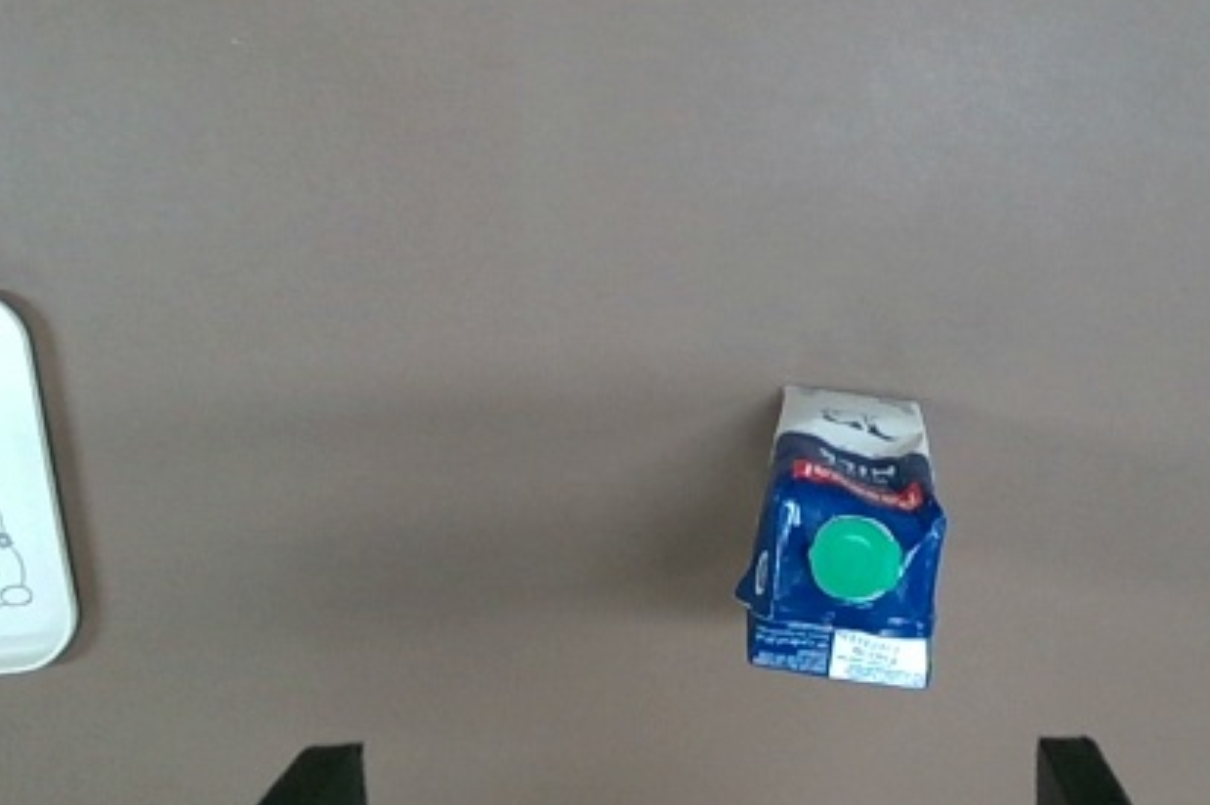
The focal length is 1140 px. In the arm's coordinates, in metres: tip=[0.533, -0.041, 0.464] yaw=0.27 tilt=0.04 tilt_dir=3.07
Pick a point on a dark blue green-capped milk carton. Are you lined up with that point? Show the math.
Dark blue green-capped milk carton: pixel (851, 531)
Where the gripper would land: (781, 367)
Error right in the image ≈ 0.031 m
Error up in the image ≈ -0.039 m
Image right, in the arm's axes = (cos(yaw), sin(yaw)) = (cos(0.27), sin(0.27)) = (0.964, 0.267)
Image up, in the arm's axes = (-sin(yaw), cos(yaw)) = (-0.267, 0.964)
Move = error right × image right + error up × image up = 0.031 × (0.964, 0.267) + (-0.039) × (-0.267, 0.964) = (0.040, -0.029) m
New position = tip + move = (0.533, -0.041) + (0.040, -0.029) = (0.573, -0.070) m
Distance to move = √(0.040² + (-0.029)²) = 0.049 m
Lined up (within 0.02 m)? 0.049 ≥ 0.02, so no
